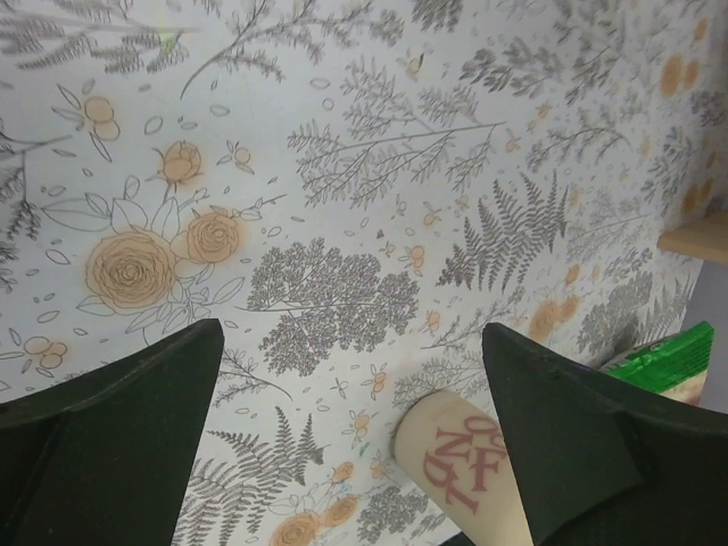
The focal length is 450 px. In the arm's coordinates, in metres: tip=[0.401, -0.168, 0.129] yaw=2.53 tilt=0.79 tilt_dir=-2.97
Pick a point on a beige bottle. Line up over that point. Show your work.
Beige bottle: pixel (448, 444)
Spot straight below the gripper: (230, 252)
Gap right in the image ≈ 0.128 m
Gap up in the image ≈ -0.153 m
Image right, in the arm's axes = (cos(yaw), sin(yaw)) = (cos(2.53), sin(2.53)) = (-0.819, 0.574)
Image up, in the arm's axes = (-sin(yaw), cos(yaw)) = (-0.574, -0.819)
Move = gap right × image right + gap up × image up = 0.128 × (-0.819, 0.574) + (-0.153) × (-0.574, -0.819) = (-0.017, 0.199) m
Target = tip + move = (0.401, -0.168) + (-0.017, 0.199) = (0.384, 0.031) m
Length of the move = √((-0.017)² + 0.199²) = 0.200 m
Lined up before the move (within 0.02 m)? 0.200 ≥ 0.02, so no
